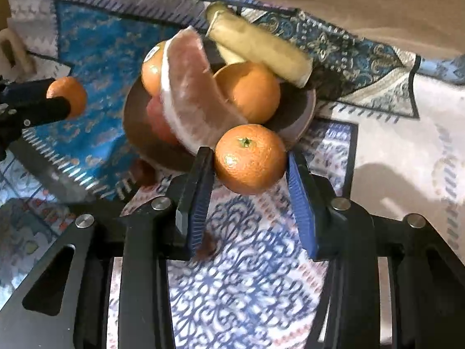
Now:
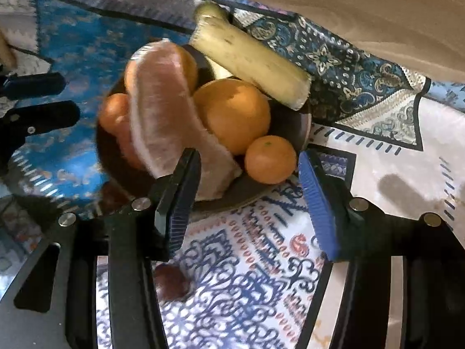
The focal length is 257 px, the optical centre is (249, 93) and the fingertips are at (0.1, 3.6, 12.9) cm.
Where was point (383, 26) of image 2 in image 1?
[374, 13]
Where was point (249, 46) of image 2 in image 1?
[259, 34]
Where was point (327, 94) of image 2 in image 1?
[329, 76]
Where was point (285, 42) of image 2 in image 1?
[288, 34]
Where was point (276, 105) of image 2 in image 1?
[284, 83]
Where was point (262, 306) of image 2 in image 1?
[285, 259]
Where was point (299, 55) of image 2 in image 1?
[301, 45]
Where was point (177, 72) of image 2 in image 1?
[200, 53]
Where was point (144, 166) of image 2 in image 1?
[174, 134]
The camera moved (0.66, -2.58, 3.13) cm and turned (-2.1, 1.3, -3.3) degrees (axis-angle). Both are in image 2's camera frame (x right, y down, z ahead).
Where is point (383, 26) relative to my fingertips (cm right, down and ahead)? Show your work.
Match in image 1: (374, 13)
Lens distortion: too large to triangulate
Depth ≈ 24.5 cm
Right of the camera ≈ 14.6 cm
Down from the camera ≈ -7.3 cm
Offset = (right, down, depth) - fingertips = (14.6, -7.3, 24.5) - (0.1, 3.6, 12.9) = (14.5, -10.9, 11.6) cm
Between the fingers? no
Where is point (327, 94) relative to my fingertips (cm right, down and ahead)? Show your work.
Match in image 1: (329, 76)
Lens distortion: small
Without the rotation = (329, 76) rotated by (2.1, -1.3, 3.3) degrees = (324, 71)
Shift in y = 71 - 94 = -23 px
Pixels from centre = 71 - 93 = -22 px
Depth = (focal length × move down - pixels from centre × move ahead) / shift = (257 × (-2.58) - (-22) × 3.13) / (-23) = (-663.06 - (-68.86)) / (-23) = -594.2 / (-23) = 25.8 cm
Right of the camera ≈ 8.1 cm
Down from the camera ≈ 0.1 cm
Offset = (right, down, depth) - fingertips = (8.1, 0.1, 25.8) - (0.1, 3.6, 12.9) = (8.0, -3.5, 12.9) cm
Between the fingers? no
